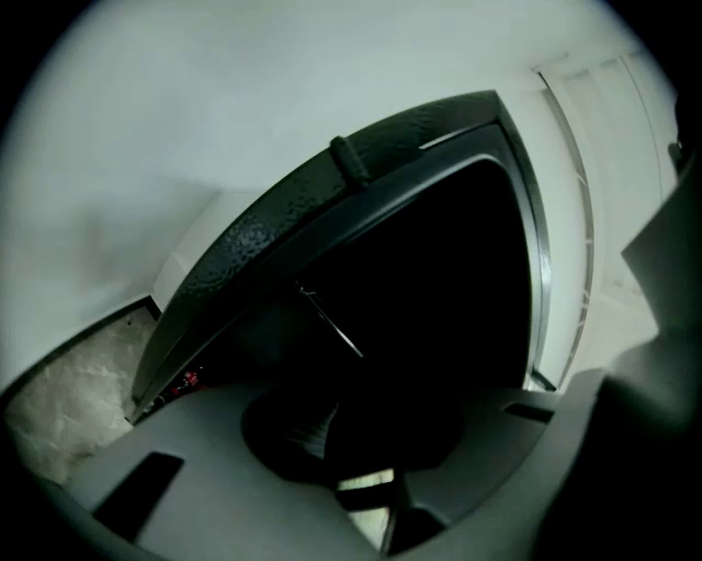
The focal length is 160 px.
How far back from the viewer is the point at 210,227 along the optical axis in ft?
1.452

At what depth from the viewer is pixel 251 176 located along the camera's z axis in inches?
16.36

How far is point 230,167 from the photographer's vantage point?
1.189 feet

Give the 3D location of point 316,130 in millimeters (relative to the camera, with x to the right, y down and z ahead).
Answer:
(-102, -449, 394)

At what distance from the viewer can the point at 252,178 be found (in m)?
0.419

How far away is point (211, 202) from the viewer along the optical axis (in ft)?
1.326

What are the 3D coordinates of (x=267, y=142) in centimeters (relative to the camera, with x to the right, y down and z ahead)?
(-23.6, -38.8, 36.0)

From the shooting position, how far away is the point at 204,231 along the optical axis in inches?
17.40

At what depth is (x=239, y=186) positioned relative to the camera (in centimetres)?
41.8

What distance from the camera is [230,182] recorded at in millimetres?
398

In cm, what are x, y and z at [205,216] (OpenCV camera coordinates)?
(-47.3, -20.8, 42.1)

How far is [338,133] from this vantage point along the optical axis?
416mm
